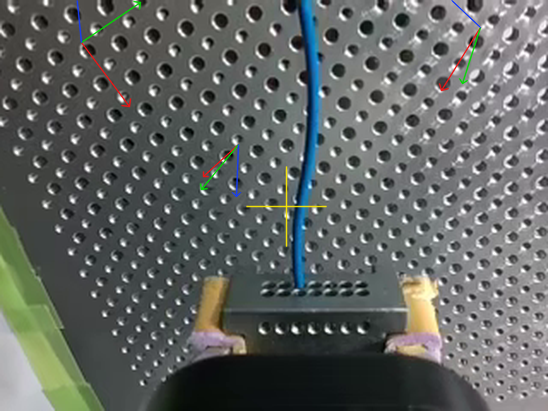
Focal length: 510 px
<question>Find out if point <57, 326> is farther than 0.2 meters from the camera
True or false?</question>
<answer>True.</answer>
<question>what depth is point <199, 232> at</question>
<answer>0.369 meters.</answer>
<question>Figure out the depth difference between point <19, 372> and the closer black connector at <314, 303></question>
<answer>0.341 meters.</answer>
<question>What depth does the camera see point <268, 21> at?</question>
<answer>0.295 meters.</answer>
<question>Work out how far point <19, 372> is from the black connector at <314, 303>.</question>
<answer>0.426 meters.</answer>
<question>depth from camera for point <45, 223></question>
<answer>0.373 meters.</answer>
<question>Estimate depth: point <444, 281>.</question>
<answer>0.381 meters.</answer>
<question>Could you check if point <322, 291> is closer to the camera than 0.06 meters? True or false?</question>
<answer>False.</answer>
